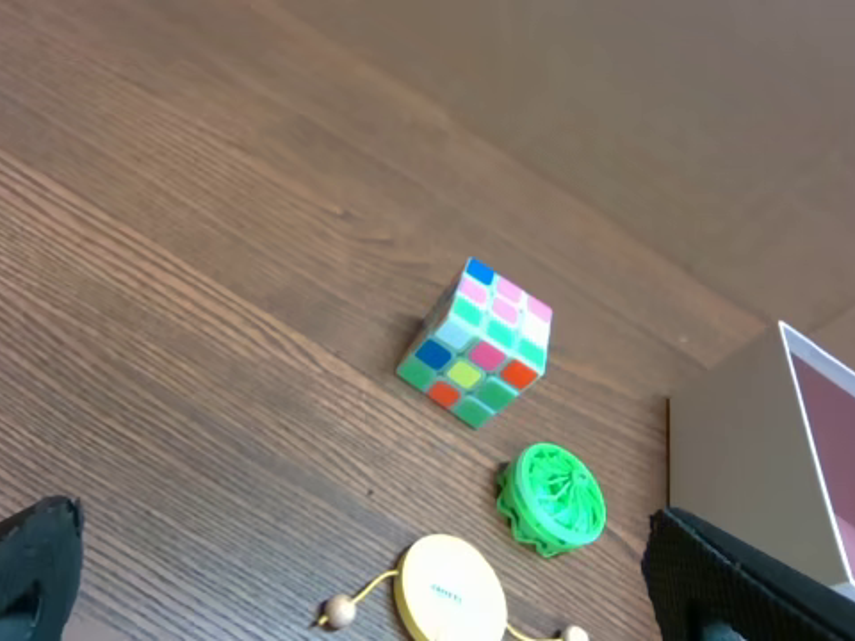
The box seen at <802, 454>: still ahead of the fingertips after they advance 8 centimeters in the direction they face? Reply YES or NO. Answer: YES
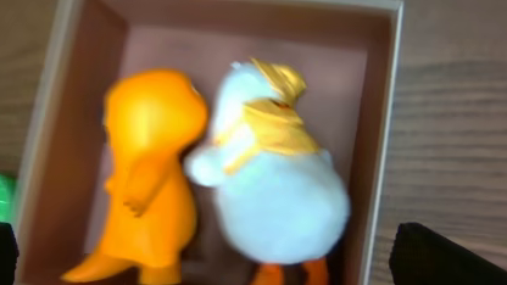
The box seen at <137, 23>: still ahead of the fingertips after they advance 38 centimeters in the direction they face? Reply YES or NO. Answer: NO
